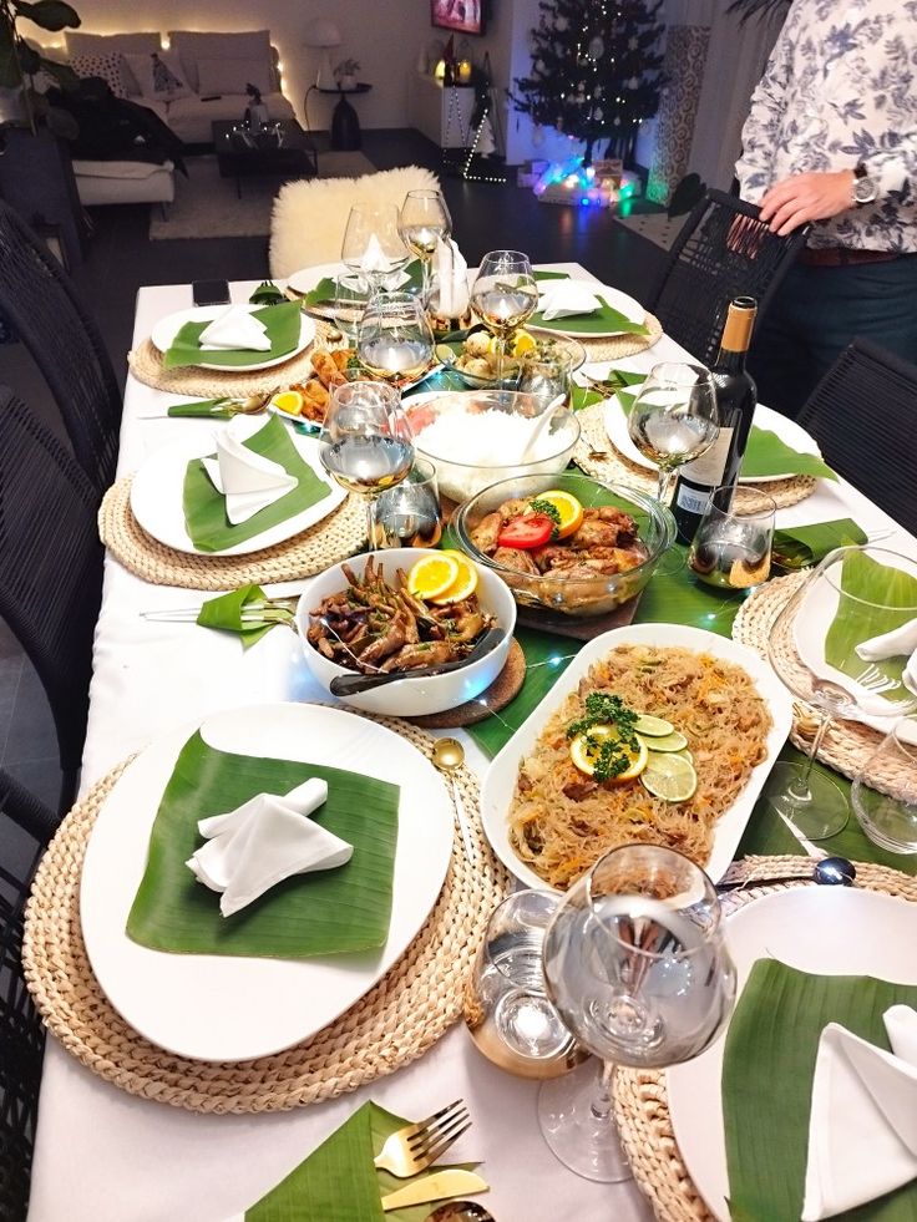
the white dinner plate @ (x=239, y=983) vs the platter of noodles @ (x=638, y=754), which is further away platter of noodles
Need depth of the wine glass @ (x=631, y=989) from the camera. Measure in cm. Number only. 65.5
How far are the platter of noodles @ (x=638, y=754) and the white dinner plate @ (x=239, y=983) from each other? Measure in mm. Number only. 347
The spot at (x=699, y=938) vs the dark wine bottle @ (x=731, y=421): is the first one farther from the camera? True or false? False
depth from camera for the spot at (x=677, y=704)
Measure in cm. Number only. 96.1
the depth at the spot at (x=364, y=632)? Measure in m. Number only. 1.004
